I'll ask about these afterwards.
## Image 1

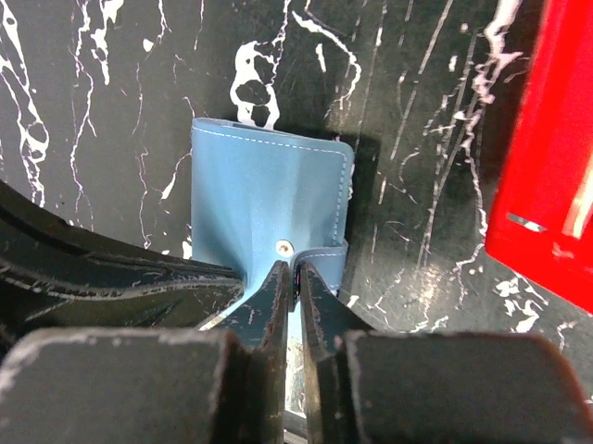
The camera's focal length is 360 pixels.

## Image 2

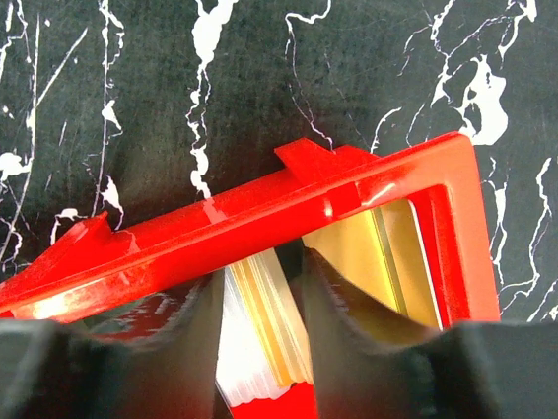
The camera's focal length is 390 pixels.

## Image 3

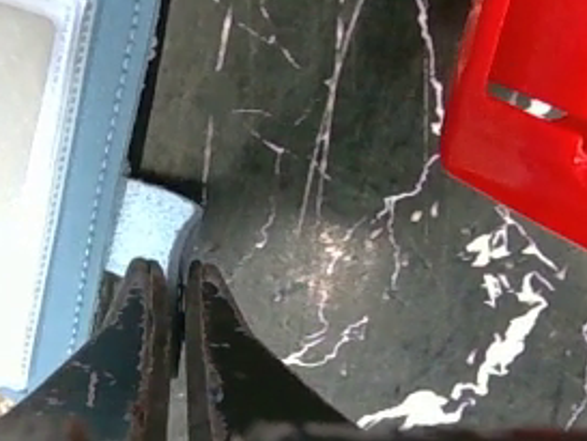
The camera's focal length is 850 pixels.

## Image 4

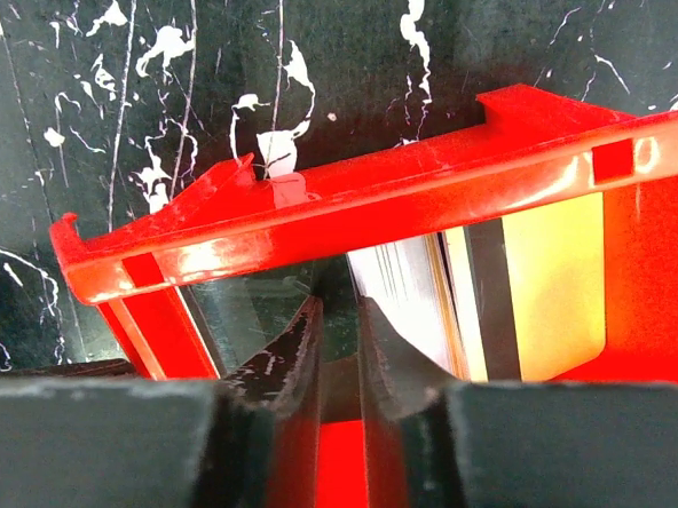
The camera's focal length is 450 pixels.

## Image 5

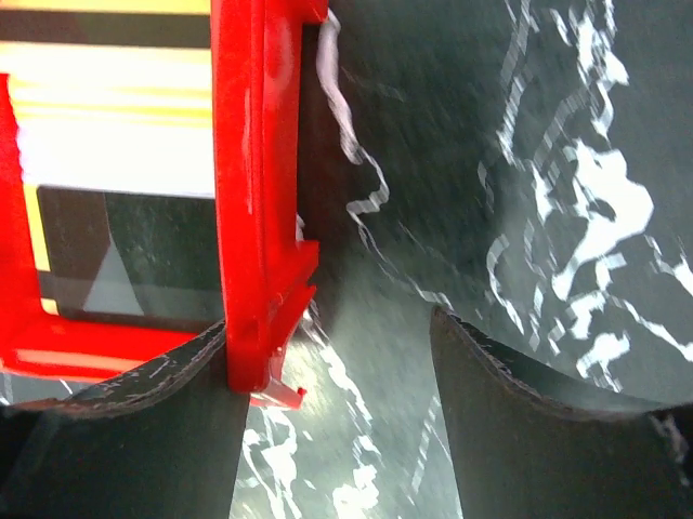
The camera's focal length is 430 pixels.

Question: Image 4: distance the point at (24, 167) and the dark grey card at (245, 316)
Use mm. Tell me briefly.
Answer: approx 98 mm

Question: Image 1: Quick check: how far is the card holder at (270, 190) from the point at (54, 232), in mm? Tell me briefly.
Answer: Somewhere around 81 mm.

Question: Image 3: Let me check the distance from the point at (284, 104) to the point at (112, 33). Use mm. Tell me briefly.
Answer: Roughly 36 mm.

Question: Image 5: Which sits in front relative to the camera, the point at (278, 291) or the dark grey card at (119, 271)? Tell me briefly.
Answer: The closer one is the point at (278, 291).

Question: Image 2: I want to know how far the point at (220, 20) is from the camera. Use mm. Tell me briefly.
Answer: Roughly 150 mm from the viewpoint.

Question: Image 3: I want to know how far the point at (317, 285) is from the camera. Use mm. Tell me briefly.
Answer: 183 mm or so.

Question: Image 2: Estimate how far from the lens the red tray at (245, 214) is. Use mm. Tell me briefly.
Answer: Estimated at 94 mm.

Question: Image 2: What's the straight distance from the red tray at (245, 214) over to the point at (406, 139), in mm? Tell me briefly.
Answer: roughly 110 mm

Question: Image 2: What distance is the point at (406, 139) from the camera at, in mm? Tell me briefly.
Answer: Close to 175 mm.

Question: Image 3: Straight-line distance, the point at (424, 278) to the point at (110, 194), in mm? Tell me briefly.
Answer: They're about 67 mm apart.

